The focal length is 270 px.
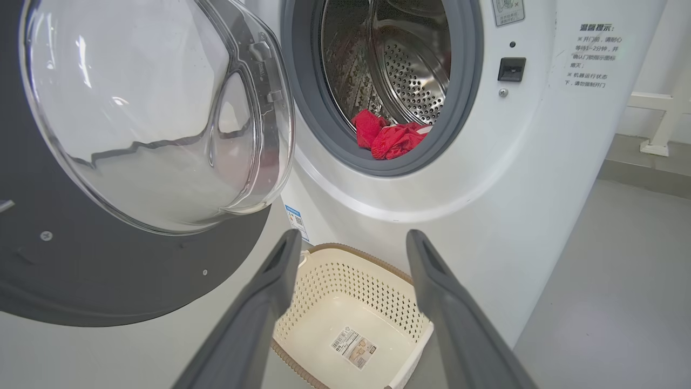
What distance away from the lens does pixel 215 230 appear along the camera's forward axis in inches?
12.93

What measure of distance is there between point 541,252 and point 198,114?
0.381 m

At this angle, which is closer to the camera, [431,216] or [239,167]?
[239,167]

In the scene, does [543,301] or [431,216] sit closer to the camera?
[431,216]

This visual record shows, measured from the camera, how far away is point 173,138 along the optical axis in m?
0.216

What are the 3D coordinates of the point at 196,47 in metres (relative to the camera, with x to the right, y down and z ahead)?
(-0.130, -0.148, 0.226)

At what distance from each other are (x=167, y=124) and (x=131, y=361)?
59.9 cm

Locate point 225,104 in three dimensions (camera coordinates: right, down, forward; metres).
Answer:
(-0.117, -0.110, 0.256)

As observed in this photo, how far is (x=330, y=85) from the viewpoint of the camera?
20.13 inches

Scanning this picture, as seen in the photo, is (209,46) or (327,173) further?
(327,173)

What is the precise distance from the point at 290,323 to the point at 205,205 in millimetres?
365

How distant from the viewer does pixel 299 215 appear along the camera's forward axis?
2.204 ft

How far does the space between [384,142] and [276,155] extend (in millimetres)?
189

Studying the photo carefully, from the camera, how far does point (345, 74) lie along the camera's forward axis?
2.168 feet

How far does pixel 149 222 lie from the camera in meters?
0.241

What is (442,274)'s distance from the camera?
0.079 m

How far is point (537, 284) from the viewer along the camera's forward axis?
319 millimetres
